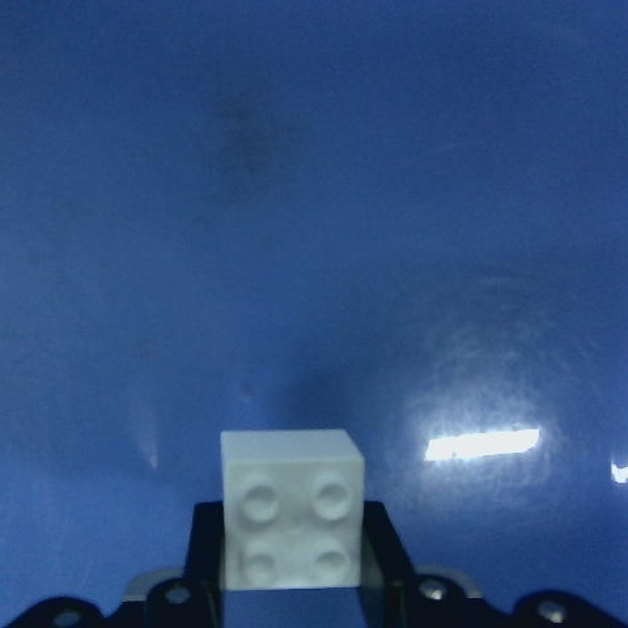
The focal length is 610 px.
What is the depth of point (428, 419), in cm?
16.5
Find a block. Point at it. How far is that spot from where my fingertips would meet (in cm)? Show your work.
Where the fingertips would meet: at (294, 533), depth ~ 16.0 cm
Block: at (292, 480), depth ~ 13.5 cm
Forward = object depth - fingertip depth = 13.5 - 16.0 = -2.5 cm
Right of the fingertips ~ -0.2 cm
Down from the fingertips ~ -2.1 cm
Distance = sqrt(forward**2 + right**2 + down**2) = sqrt((-2.5)**2 + (-0.2)**2 + (-2.1)**2) = 3.3 cm
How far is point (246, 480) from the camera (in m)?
0.135
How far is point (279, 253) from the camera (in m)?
0.159
